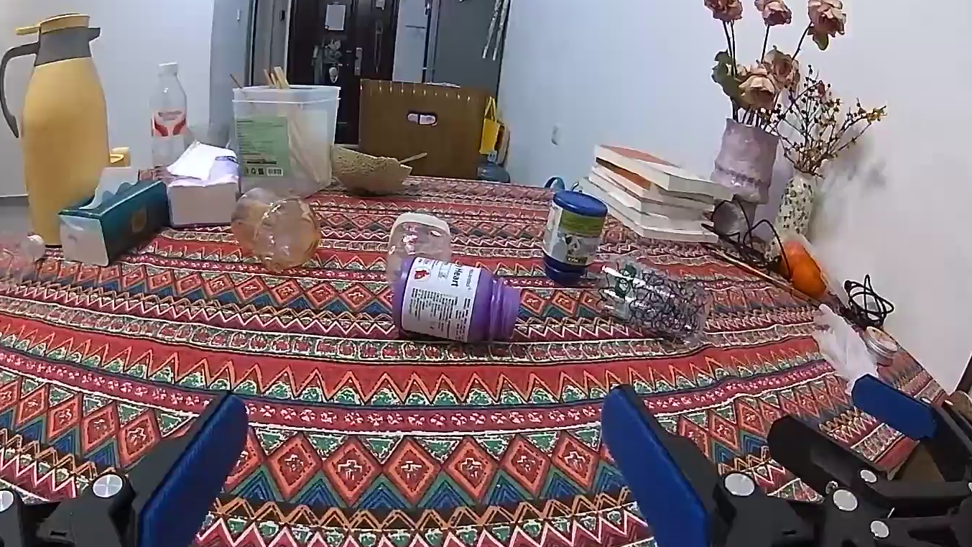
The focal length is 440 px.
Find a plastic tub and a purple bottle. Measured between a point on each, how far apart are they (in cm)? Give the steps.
Plastic tub: at (284, 130), depth ≈ 64.4 cm
Purple bottle: at (436, 299), depth ≈ 34.1 cm
Offset in the image plane ≈ 32.8 cm
Depth offset = 64.4 − 34.1 = 30.3 cm
Distance = √(offset in the image plane² + depth offset²) = √(32.8² + 30.3²) = 44.7 cm
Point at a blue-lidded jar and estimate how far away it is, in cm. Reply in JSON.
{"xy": [572, 237], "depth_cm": 45.1}
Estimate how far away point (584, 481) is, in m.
0.239
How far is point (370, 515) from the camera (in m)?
0.211
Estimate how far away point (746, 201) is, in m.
0.685
